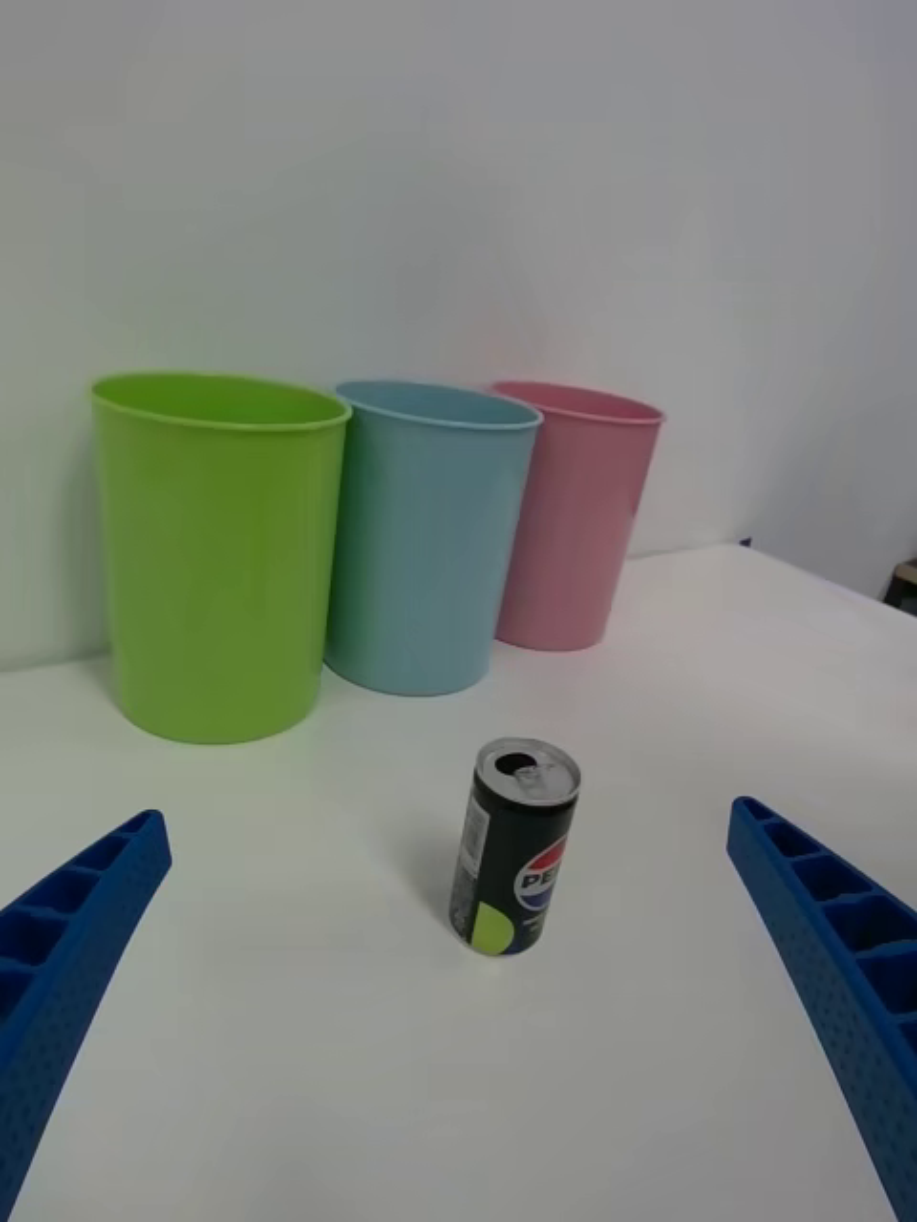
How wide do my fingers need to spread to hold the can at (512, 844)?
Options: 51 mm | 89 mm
51 mm
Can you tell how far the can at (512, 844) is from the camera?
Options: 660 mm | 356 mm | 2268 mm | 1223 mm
356 mm
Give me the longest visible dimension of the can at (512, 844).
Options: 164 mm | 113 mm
113 mm
